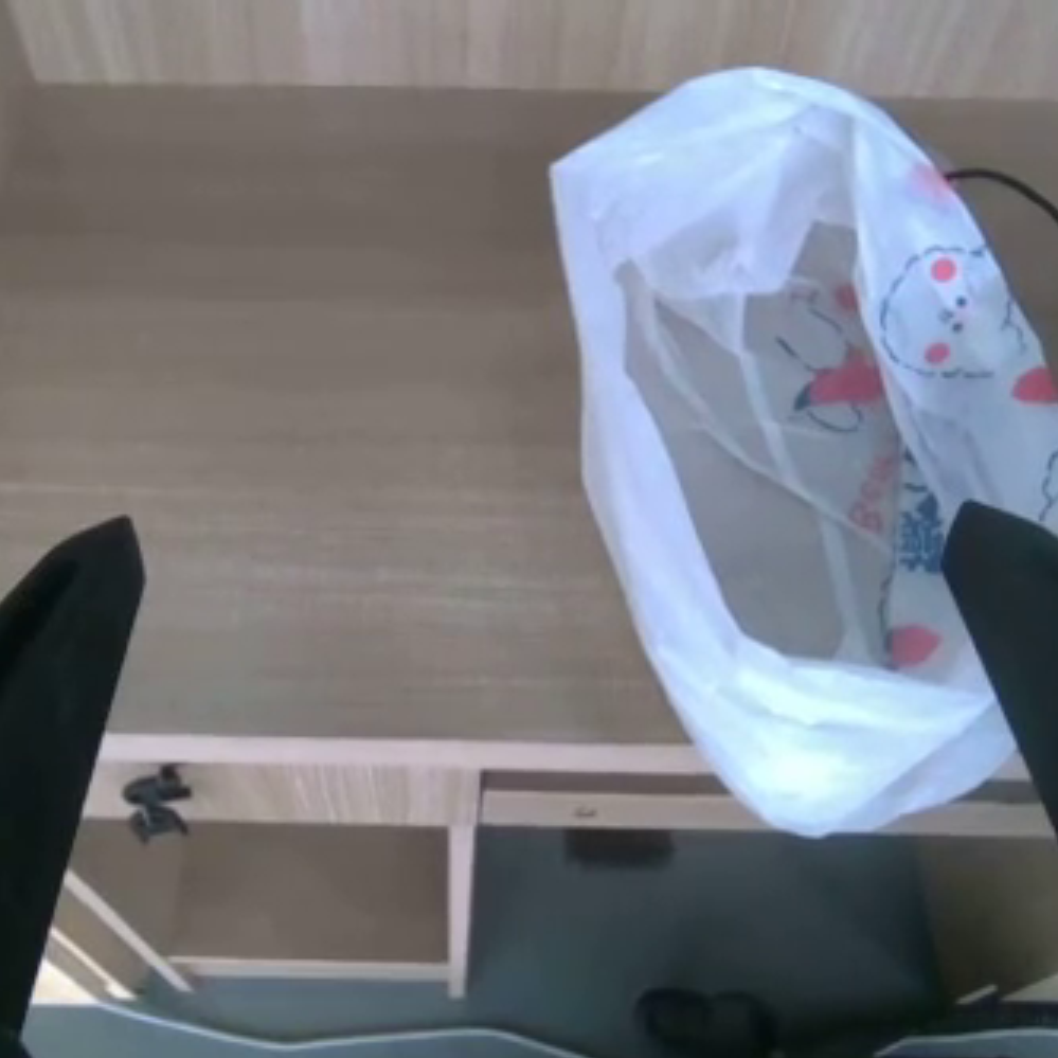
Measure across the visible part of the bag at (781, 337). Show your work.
Actual span ≈ 34.0 cm
Opposite edges: (687, 83), (952, 795)
Span in the image = √((952 - 687)² + (795 - 83)²) = 760 px
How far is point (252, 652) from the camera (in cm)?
47.3
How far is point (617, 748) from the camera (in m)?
0.453
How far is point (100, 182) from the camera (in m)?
0.650
